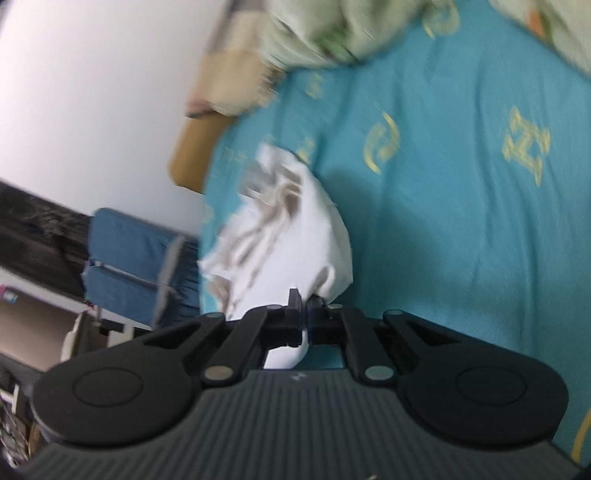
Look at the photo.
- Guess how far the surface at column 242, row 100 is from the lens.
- 779 millimeters
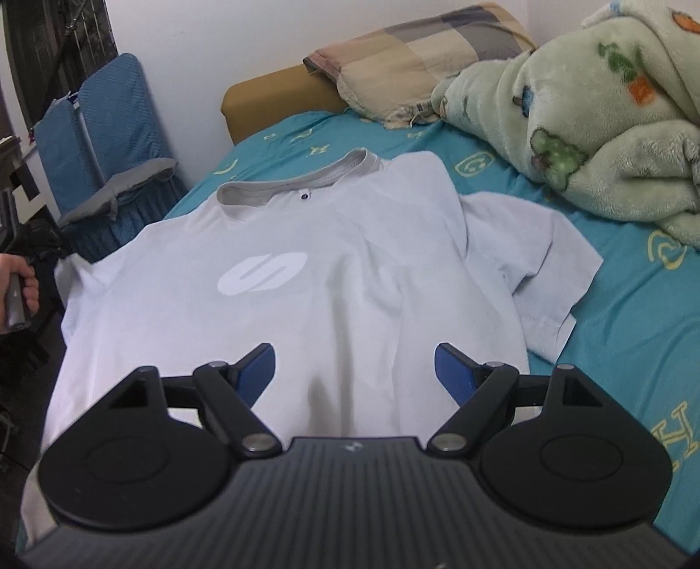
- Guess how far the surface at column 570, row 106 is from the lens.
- 265 millimeters
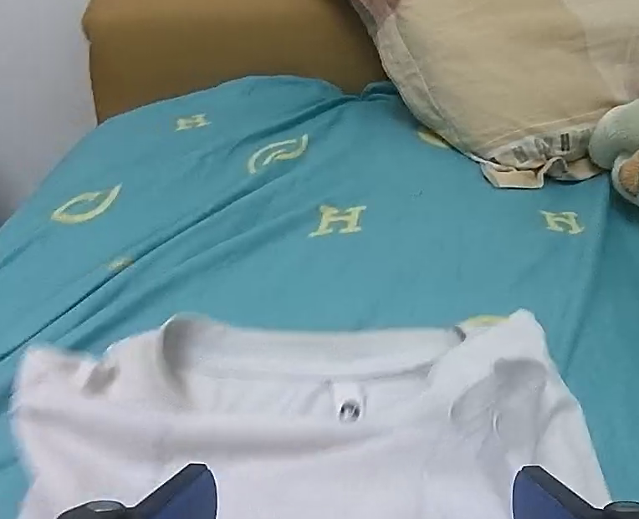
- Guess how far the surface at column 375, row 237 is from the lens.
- 406 millimeters
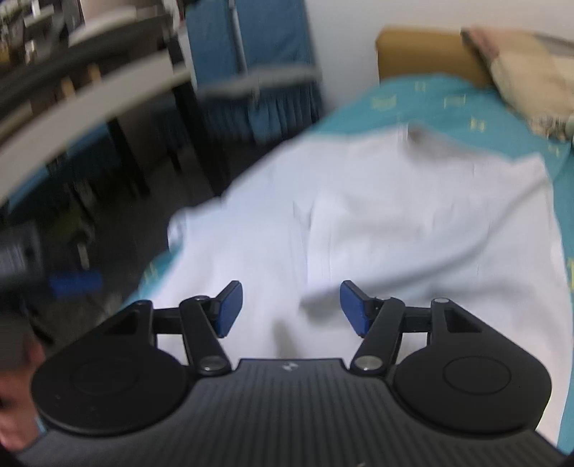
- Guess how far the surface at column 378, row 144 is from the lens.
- 371 millimeters
